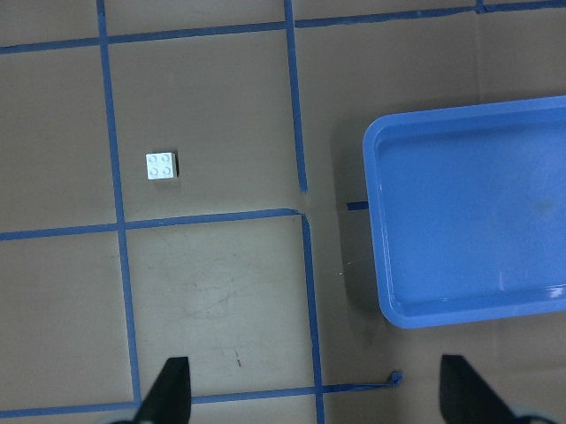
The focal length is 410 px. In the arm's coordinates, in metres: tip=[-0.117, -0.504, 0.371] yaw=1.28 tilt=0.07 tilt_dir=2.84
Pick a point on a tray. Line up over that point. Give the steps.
Tray: pixel (466, 181)
Going straight down, the gripper lands at: (294, 247)
Offset right in the image ≈ 0.224 m
Offset up in the image ≈ 0.086 m
Image right, in the arm's axes = (cos(yaw), sin(yaw)) = (cos(1.28), sin(1.28)) = (0.287, 0.958)
Image up, in the arm's axes = (-sin(yaw), cos(yaw)) = (-0.958, 0.287)
Move = offset right · image right + offset up · image up = 0.224 · (0.287, 0.958) + 0.086 · (-0.958, 0.287) = (-0.018, 0.239) m
New position = tip + move = (-0.117, -0.504) + (-0.018, 0.239) = (-0.135, -0.265) m
Length of the move = √((-0.018)² + 0.239²) = 0.240 m
Already lined up (within 0.02 m)? 0.240 ≥ 0.02, so no
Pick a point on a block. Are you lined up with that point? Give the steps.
Block: pixel (162, 163)
Going straight down, the gripper lands at: (294, 247)
Offset right in the image ≈ -0.173 m
Offset up in the image ≈ 0.111 m
Image right, in the arm's axes = (cos(yaw), sin(yaw)) = (cos(1.28), sin(1.28)) = (0.287, 0.958)
Image up, in the arm's axes = (-sin(yaw), cos(yaw)) = (-0.958, 0.287)
Move = offset right · image right + offset up · image up = -0.173 · (0.287, 0.958) + 0.111 · (-0.958, 0.287) = (-0.156, -0.134) m
New position = tip + move = (-0.117, -0.504) + (-0.156, -0.134) = (-0.273, -0.638) m
Length of the move = √((-0.156)² + (-0.134)²) = 0.206 m
Lined up (within 0.02 m)? 0.206 ≥ 0.02, so no
